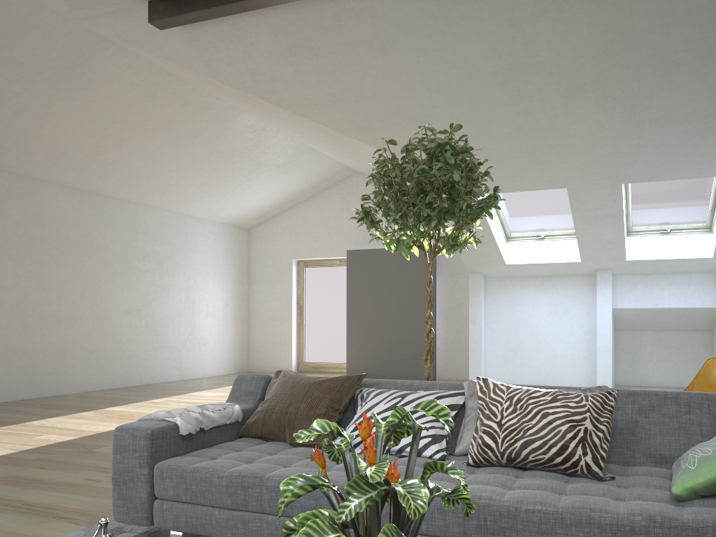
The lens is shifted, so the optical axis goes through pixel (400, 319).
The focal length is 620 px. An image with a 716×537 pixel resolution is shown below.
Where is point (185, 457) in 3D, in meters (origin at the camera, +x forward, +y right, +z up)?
(2.52, -0.87, -0.56)

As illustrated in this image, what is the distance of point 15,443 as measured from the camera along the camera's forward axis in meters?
4.91

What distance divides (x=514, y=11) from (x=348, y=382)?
3.54 m

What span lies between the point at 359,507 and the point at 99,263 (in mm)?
8841

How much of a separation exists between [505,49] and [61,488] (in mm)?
4634

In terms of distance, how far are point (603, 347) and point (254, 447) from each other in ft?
22.7

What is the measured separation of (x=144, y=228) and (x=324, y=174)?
3.11 metres

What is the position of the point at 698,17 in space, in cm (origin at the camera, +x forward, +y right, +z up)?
(470, 225, 229)

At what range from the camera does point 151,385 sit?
9.41m

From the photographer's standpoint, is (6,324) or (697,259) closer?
(6,324)

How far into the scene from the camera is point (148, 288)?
31.6 feet

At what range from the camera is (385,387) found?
2.98m

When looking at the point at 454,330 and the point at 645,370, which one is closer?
the point at 645,370

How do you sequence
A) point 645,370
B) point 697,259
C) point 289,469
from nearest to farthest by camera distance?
point 289,469
point 697,259
point 645,370

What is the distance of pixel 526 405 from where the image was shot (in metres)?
2.37

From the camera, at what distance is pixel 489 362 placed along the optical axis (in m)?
9.48

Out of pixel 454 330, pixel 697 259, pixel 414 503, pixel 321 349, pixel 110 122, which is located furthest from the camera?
pixel 321 349

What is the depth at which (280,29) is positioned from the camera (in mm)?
5380

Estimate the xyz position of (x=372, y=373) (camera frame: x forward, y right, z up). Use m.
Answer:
(10.76, -0.50, -0.92)

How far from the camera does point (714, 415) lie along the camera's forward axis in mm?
2456

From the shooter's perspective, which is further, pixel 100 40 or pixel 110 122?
pixel 110 122

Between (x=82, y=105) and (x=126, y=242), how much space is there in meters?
2.77

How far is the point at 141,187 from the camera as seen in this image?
8.98 meters
